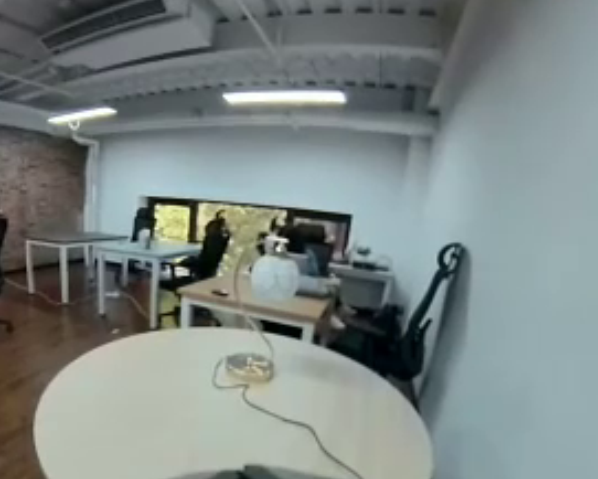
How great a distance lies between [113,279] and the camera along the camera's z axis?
14.360 ft

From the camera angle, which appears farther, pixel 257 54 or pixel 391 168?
pixel 391 168

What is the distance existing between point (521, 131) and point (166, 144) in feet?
15.55

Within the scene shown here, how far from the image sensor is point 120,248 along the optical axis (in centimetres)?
304.4

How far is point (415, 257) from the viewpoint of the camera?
351.0cm

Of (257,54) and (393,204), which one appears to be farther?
(393,204)

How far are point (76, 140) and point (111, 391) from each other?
549.6 cm

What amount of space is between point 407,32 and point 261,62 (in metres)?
1.68

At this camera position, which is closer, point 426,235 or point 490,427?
point 490,427

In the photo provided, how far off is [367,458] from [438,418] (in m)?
1.18

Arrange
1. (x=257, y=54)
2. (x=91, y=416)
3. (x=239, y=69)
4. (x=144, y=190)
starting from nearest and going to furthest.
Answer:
(x=91, y=416) → (x=257, y=54) → (x=239, y=69) → (x=144, y=190)

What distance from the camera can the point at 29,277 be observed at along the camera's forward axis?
3.31 meters

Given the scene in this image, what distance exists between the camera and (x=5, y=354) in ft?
6.18

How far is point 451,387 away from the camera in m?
1.49

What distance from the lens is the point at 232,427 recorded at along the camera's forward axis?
2.067 feet

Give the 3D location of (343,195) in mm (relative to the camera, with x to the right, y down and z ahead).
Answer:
(559, -561, 4337)

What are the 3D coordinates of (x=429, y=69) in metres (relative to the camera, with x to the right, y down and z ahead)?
(1.355, -1.766, 3.368)

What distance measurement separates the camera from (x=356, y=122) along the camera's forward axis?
3.75 m

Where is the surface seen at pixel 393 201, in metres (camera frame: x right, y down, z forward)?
(1.160, -0.472, 4.179)

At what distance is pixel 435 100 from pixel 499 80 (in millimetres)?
1712

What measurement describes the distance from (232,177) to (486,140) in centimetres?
352.3

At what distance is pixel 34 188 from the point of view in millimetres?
4336

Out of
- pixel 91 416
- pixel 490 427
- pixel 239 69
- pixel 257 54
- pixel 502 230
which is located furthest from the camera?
pixel 239 69
